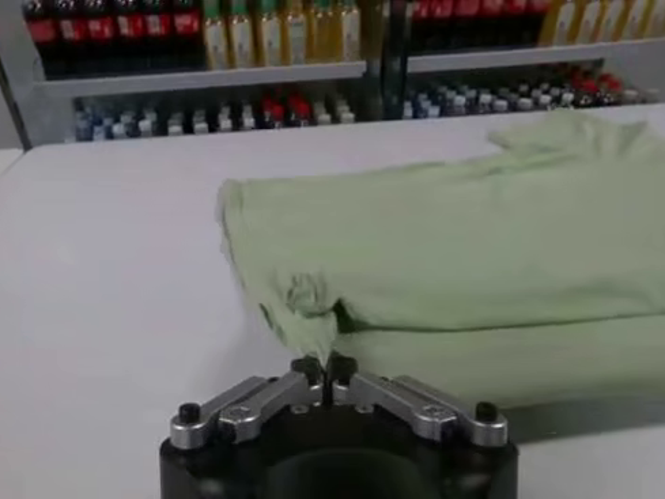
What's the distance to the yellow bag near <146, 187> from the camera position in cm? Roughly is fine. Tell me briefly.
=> No yellow bag in view, so I can't say.
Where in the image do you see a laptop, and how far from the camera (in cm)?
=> I don't see the laptop anywhere in the frame.
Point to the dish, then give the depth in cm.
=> I'd need a view that shows the dish, and this one doesn't.
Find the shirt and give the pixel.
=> <499, 242>
